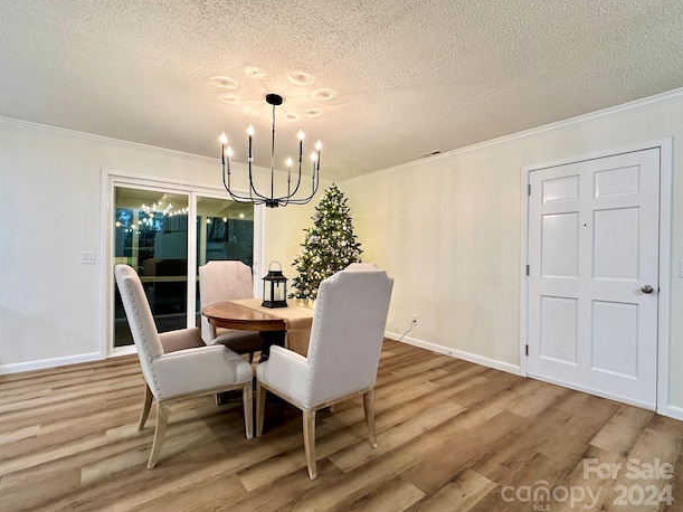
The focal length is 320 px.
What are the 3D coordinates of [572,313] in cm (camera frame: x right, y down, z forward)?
(215, 54, 296)

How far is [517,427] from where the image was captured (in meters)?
2.26

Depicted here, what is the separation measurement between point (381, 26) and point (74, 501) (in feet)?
9.51

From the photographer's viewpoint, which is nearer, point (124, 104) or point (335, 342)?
point (335, 342)

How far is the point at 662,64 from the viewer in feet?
6.85

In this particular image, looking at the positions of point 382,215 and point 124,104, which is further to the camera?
point 382,215

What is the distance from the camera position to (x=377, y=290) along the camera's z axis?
1.83m

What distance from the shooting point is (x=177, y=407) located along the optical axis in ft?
8.23

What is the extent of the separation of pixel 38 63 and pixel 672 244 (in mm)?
4731

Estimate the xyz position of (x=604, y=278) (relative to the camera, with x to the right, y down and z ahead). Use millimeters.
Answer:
(2293, 200, 2775)

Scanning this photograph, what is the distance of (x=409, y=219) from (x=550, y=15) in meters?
2.86

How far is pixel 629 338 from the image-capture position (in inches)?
104

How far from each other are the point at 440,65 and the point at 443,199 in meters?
2.07

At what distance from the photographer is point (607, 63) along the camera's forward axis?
207cm

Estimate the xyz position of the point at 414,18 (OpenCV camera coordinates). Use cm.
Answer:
(39, -127, 169)

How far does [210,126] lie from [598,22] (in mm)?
3050

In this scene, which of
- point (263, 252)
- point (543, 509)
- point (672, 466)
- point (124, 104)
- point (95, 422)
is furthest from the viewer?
point (263, 252)

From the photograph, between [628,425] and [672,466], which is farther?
[628,425]

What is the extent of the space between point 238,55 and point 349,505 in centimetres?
261

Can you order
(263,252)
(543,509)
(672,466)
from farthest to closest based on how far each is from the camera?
(263,252)
(672,466)
(543,509)

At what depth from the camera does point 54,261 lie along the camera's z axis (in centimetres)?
333

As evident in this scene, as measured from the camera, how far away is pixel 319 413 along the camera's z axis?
250 centimetres

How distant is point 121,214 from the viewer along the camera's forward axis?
3.76 meters
